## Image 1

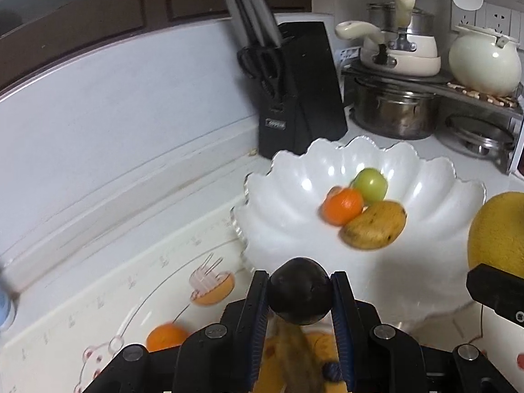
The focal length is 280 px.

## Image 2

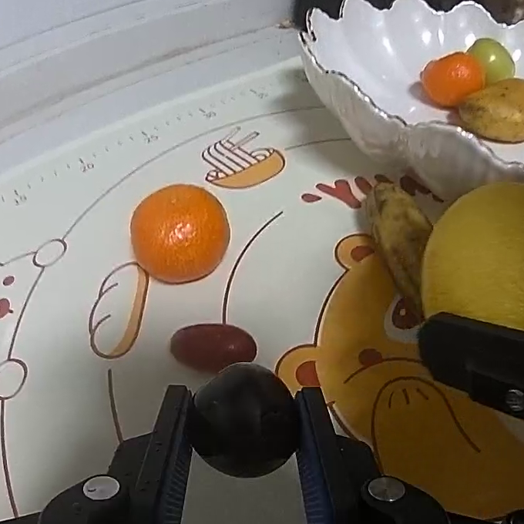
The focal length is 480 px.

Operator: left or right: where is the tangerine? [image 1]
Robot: right
